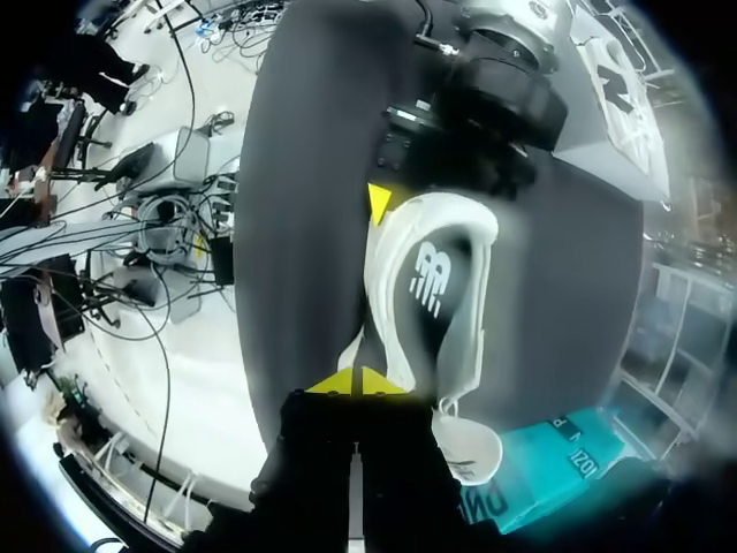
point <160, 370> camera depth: 46.2 in
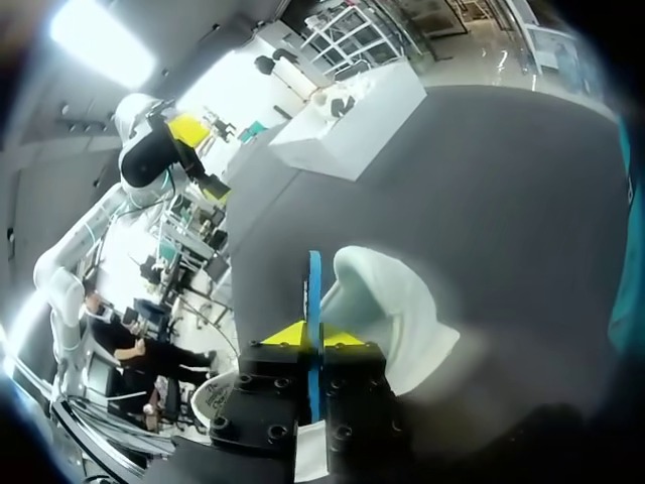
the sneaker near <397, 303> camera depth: 4.5 in
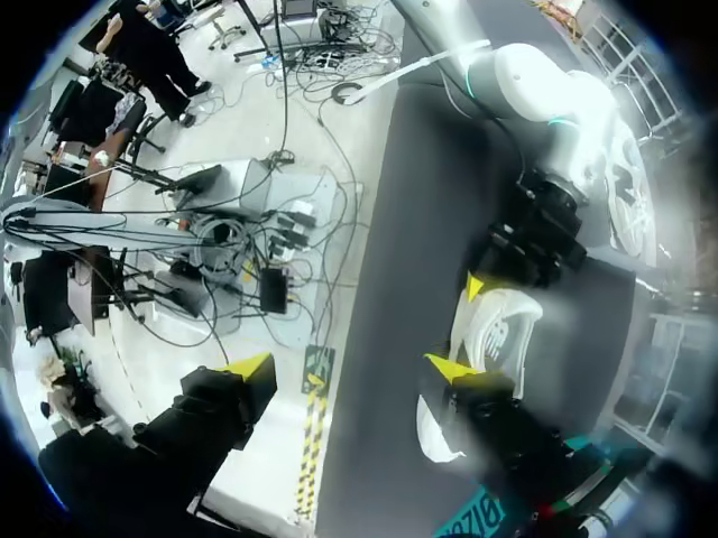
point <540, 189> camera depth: 8.2 in
